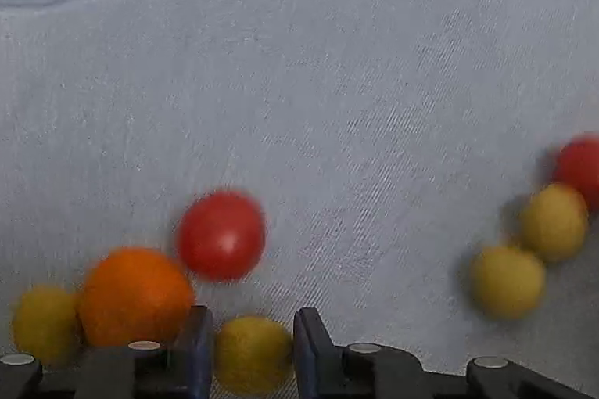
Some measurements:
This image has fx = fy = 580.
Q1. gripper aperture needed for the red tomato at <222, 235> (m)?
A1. 0.030 m

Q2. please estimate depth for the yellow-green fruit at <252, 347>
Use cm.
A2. 14.1 cm

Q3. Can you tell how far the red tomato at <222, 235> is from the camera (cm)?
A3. 19.5 cm

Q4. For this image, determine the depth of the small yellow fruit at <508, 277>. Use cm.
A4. 18.6 cm

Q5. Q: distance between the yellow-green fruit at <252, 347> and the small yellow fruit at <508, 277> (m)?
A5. 0.099 m

